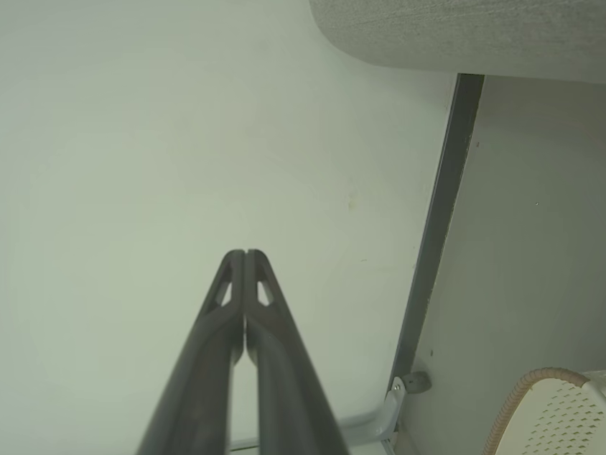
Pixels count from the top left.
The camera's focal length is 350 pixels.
### The spot at pixel [105, 297] — depth? Answer in a sentence.
From the viewpoint of this photo, the spot at pixel [105, 297] is 60.2 cm away.

### i need the depth for the spot at pixel [454, 263]
Answer in a sentence.
From the look of it, the spot at pixel [454, 263] is 73.5 cm from the camera.

### How far back from the lens is the spot at pixel [560, 423]? Answer in a sentence.
The scene depth at the spot at pixel [560, 423] is 44.5 cm.

### In this image, which is closer: the spot at pixel [436, 435] or the spot at pixel [525, 305]? Answer in a sentence.
Between the spot at pixel [436, 435] and the spot at pixel [525, 305], the lens is nearest to the spot at pixel [525, 305].

### What's the z-distance of the spot at pixel [248, 123] from the camera? Answer in a sentence.
The spot at pixel [248, 123] has a depth from the camera of 54.4 cm.

### Quick check: how far is the spot at pixel [560, 423] from the spot at pixel [105, 297]? Answer in a sentence.
distance from the spot at pixel [560, 423] to the spot at pixel [105, 297] is roughly 71.5 cm

### how far apart the spot at pixel [248, 123] and the spot at pixel [525, 305]
Answer in a sentence.
The spot at pixel [248, 123] and the spot at pixel [525, 305] sit about 52.2 cm from each other.

### What is the distance between the camera and the spot at pixel [123, 123]? Answer in a sentence.
The depth of the spot at pixel [123, 123] is 49.3 cm.

